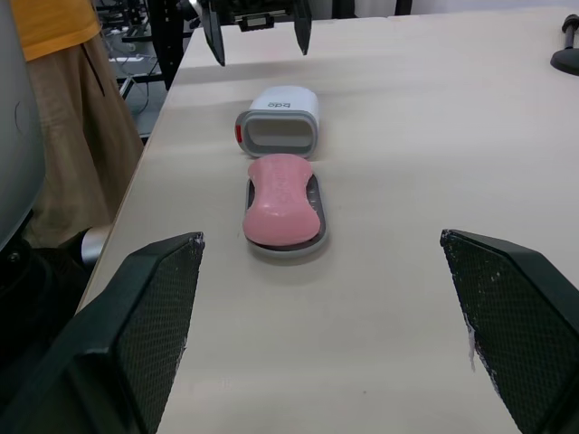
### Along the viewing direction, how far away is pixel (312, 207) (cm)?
23.8 cm

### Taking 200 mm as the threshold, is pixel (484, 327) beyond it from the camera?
nope

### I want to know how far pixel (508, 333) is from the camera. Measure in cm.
7.2 cm

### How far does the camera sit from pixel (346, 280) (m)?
0.194 m

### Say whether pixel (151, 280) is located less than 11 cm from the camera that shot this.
yep

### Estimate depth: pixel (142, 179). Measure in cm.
28.9 cm

